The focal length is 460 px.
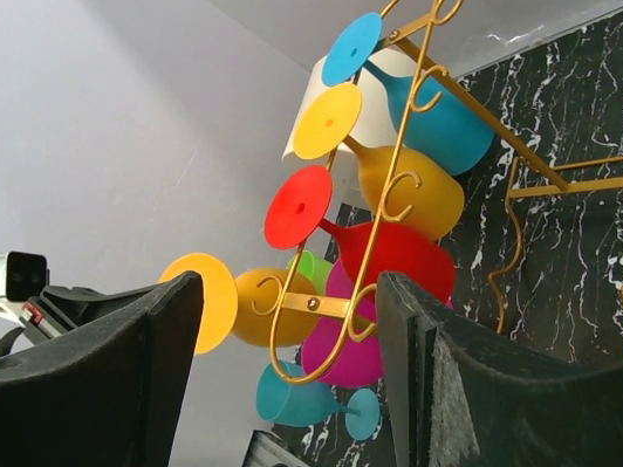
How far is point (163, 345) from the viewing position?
10.5cm

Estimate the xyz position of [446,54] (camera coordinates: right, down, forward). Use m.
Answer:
(0.245, -0.324, 0.825)

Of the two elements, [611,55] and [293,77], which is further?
[293,77]

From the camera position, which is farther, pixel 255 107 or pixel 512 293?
pixel 255 107

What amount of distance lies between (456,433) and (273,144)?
35.47 inches

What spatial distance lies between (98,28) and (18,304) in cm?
60.2

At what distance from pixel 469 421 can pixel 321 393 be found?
580 millimetres

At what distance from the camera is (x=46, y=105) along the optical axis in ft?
2.389

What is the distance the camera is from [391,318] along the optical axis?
12.3 centimetres

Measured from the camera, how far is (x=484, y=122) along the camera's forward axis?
1.433ft

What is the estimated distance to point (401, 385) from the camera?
11.3cm

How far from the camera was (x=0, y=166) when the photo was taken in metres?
0.693

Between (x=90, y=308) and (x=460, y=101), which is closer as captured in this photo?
(x=90, y=308)

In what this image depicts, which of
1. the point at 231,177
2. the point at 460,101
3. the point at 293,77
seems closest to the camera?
the point at 460,101

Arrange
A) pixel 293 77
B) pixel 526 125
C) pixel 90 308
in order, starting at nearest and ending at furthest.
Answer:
pixel 90 308
pixel 526 125
pixel 293 77

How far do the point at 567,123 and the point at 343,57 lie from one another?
0.363 meters

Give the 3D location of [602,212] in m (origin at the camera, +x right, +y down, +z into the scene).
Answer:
(0.330, -0.024, 0.516)

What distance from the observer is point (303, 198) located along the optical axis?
0.365 meters

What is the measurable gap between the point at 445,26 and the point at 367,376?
23.05 inches

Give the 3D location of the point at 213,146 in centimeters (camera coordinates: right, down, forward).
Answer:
(-18.6, -16.5, 87.5)

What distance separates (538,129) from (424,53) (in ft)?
1.274

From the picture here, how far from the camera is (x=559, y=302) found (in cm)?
51.6

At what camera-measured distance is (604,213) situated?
514 millimetres
